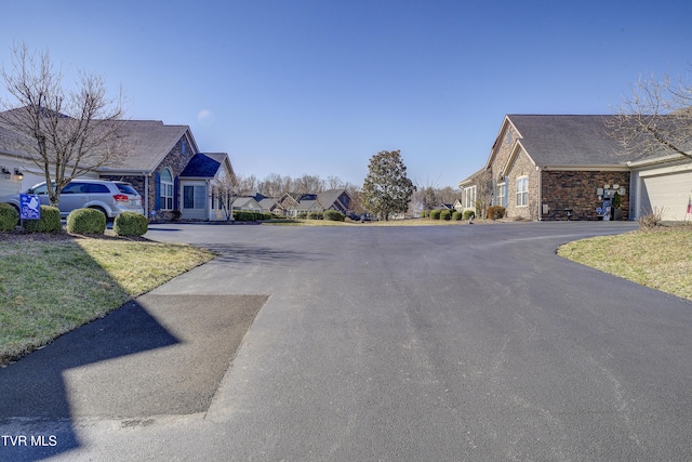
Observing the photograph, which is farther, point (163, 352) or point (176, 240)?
point (176, 240)

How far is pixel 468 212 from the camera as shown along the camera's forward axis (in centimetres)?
3050

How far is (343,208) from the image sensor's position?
6431 centimetres

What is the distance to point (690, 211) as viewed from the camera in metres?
17.1

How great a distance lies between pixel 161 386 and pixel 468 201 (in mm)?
34706

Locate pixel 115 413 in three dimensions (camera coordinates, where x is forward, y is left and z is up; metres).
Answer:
(2.88, 1.66, -1.32)

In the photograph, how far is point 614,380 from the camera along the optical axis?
11.0 feet

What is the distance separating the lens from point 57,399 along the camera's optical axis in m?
3.06

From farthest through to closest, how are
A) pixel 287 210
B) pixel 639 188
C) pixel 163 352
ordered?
pixel 287 210 → pixel 639 188 → pixel 163 352

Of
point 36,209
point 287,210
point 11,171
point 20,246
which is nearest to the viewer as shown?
point 20,246

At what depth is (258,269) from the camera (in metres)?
7.82

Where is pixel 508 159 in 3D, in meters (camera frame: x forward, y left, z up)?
(26.83, -10.93, 4.79)

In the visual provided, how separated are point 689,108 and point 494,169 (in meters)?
21.2

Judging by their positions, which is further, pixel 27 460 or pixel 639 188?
pixel 639 188

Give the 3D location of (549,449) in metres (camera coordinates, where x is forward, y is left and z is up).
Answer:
(2.47, -1.26, -1.35)

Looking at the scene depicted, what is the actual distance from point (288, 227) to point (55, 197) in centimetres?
1037

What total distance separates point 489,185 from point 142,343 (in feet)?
97.8

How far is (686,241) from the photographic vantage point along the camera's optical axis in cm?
930

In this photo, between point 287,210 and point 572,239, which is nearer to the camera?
point 572,239

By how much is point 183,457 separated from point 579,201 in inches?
973

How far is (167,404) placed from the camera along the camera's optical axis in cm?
300

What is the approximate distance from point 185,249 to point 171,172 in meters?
17.3

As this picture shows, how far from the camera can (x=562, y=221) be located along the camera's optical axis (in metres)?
22.0
